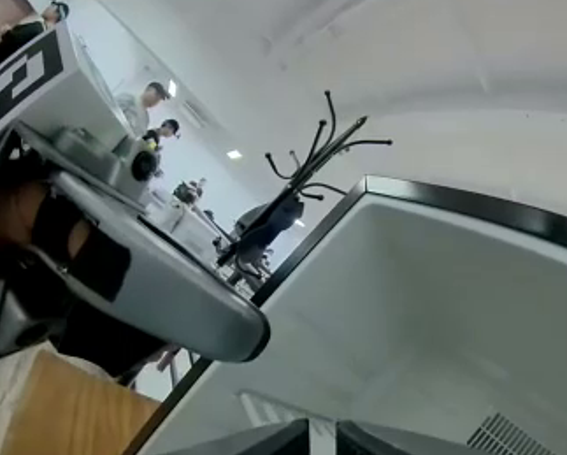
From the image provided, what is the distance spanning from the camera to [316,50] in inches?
153.17

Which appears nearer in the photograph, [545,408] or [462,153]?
[545,408]

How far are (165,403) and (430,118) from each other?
13.640 feet

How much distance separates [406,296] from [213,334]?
8.90 inches

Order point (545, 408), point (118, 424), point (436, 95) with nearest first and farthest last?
1. point (545, 408)
2. point (118, 424)
3. point (436, 95)

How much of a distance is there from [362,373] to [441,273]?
15.8cm

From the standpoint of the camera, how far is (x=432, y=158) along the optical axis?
151.54 inches

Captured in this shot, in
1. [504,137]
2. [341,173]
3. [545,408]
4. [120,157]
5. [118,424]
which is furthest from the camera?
[341,173]

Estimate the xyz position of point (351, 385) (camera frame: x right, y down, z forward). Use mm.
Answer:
(79, 184, 267)

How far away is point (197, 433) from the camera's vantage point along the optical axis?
0.628ft

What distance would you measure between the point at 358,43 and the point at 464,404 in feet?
13.63

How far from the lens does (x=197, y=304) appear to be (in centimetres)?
9.0

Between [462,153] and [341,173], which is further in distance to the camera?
[341,173]

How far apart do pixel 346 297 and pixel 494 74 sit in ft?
11.09

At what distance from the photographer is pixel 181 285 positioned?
0.285 feet

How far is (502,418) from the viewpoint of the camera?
17.7 cm

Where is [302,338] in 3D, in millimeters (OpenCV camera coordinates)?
(16, 98, 222)

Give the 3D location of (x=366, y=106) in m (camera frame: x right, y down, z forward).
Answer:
(1.289, -2.016, 4.163)

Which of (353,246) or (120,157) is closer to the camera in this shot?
(120,157)

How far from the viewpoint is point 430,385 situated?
0.827 ft

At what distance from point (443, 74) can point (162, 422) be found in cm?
378.8

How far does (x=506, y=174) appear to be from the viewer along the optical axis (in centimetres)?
287.6

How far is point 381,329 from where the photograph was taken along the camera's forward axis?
0.26 metres
